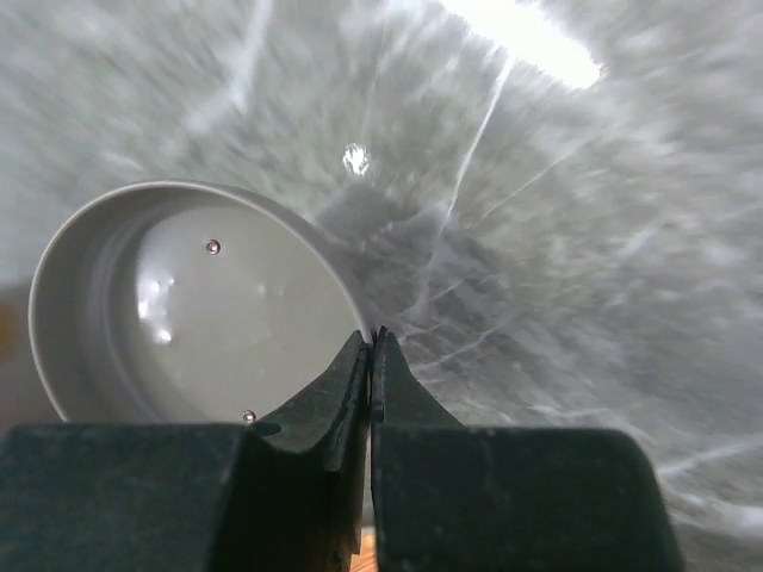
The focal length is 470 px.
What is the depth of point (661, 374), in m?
0.162
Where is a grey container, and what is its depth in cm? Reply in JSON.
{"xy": [188, 300], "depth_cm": 15.7}
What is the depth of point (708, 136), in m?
0.135
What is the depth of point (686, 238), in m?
0.146
